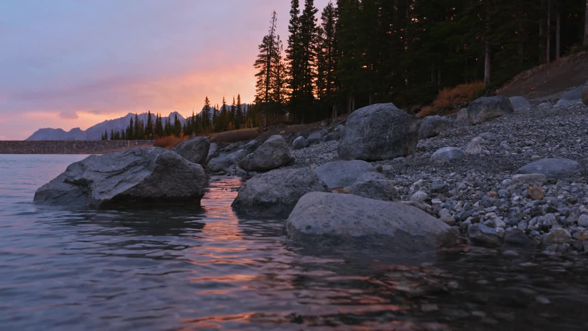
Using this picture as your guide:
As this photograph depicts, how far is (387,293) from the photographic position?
3.39 meters

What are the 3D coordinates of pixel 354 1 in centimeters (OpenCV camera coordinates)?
(659, -1773, 4247)

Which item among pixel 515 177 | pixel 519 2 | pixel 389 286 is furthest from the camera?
pixel 519 2

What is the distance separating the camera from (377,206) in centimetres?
534

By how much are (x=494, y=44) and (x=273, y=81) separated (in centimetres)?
2925

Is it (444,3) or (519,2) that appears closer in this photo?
(519,2)

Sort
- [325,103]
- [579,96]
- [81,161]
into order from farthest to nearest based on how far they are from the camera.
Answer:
[325,103]
[579,96]
[81,161]

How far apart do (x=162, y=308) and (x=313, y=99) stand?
48.6 metres

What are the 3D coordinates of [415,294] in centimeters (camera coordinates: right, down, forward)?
(104, 111, 337)

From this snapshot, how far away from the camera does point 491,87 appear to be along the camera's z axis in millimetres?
25906

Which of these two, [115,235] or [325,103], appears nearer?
[115,235]

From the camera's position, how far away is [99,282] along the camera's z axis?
12.0 feet

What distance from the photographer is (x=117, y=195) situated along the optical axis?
806 cm

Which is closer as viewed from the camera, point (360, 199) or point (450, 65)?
point (360, 199)

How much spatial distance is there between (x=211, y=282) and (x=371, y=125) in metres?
9.53

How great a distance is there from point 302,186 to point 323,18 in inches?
1867

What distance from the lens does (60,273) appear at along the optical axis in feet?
12.8

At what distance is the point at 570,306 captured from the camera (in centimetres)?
312

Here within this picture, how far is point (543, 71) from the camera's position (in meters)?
25.6

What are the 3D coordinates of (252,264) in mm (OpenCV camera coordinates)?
(-452, 1084, 4316)

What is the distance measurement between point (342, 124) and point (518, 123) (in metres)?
18.6

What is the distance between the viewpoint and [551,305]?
3.16 m

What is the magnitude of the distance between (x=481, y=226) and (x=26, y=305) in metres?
5.34
